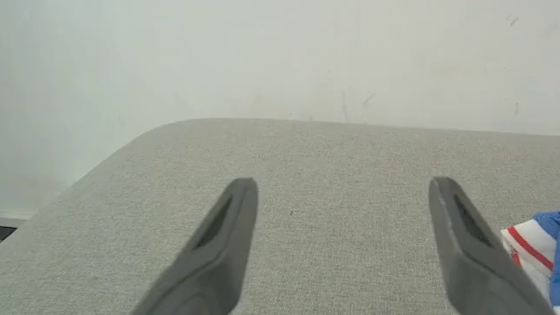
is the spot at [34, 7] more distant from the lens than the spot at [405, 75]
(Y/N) Y
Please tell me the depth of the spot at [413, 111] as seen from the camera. about 65.0 cm
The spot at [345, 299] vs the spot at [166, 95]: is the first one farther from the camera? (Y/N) N
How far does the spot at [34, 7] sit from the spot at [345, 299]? about 73.7 cm
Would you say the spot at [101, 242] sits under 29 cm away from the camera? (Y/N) N
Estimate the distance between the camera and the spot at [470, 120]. about 62.8 cm
